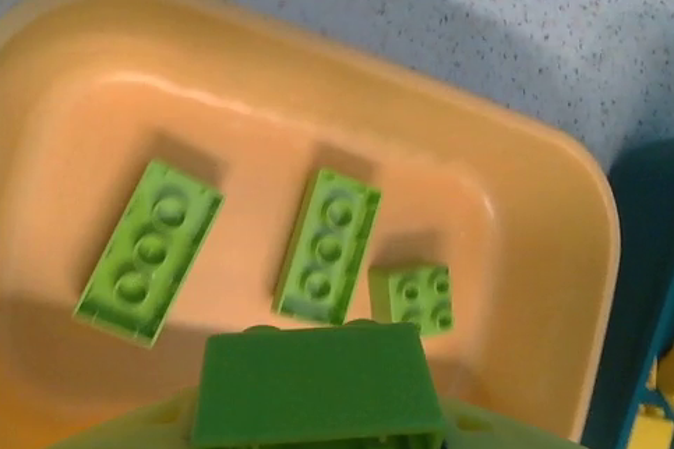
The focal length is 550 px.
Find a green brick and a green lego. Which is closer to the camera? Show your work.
Green brick: at (138, 275), depth: about 20.3 cm
Green lego: at (324, 257), depth: about 23.3 cm
Depths: 20.3 < 23.3
Closer: green brick
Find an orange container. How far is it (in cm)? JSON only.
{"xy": [108, 75], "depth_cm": 20.2}
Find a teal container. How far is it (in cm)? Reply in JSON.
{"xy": [666, 180], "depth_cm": 26.6}
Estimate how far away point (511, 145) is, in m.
0.223
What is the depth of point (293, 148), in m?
0.235
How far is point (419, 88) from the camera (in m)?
0.186
